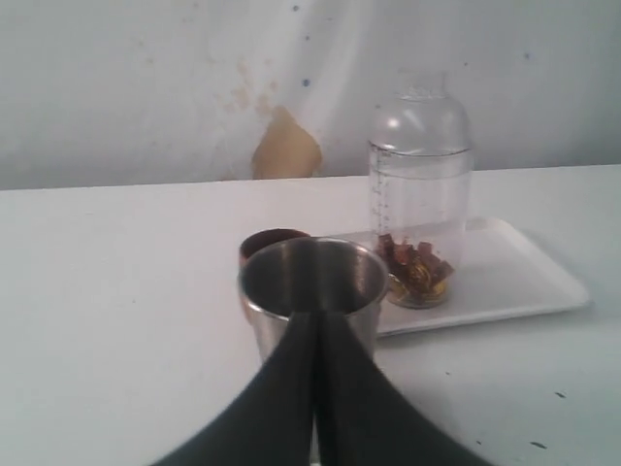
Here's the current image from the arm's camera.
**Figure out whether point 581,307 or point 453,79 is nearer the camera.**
point 581,307

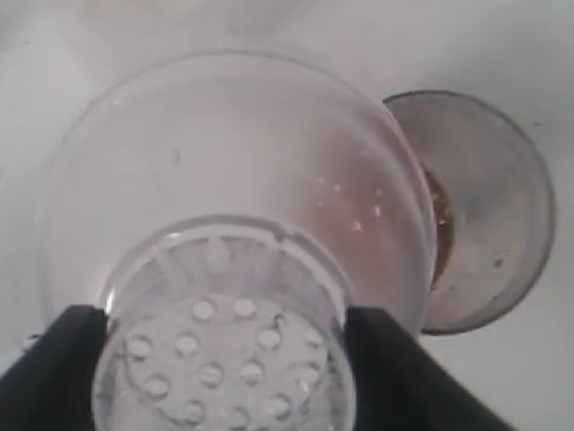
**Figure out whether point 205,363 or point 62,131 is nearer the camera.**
point 205,363

